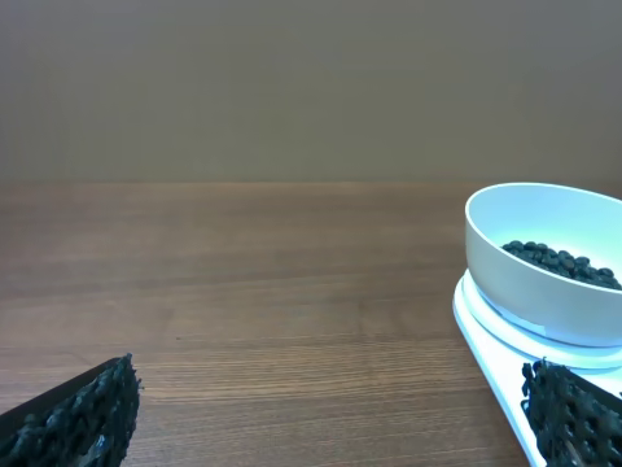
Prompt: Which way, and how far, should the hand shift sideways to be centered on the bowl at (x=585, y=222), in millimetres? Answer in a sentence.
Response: Compared with the fingertips, the bowl at (x=585, y=222) sits off to the side by 219 millimetres right.

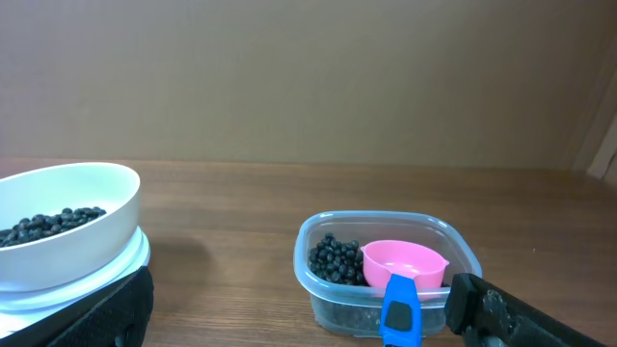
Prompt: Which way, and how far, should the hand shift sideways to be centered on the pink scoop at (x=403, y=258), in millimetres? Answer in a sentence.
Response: Compared with the fingertips, the pink scoop at (x=403, y=258) sits off to the side by 99 millimetres right.

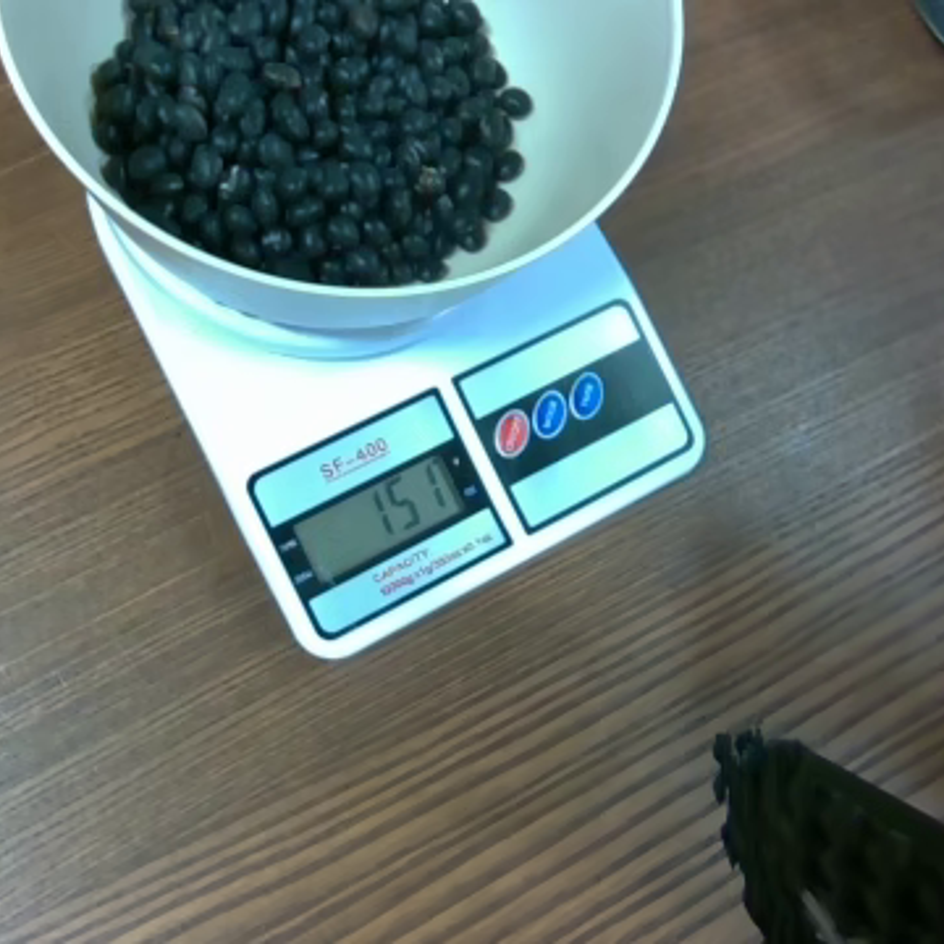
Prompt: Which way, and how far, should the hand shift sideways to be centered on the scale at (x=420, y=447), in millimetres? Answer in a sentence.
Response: Compared with the fingertips, the scale at (x=420, y=447) sits off to the side by 22 millimetres right.

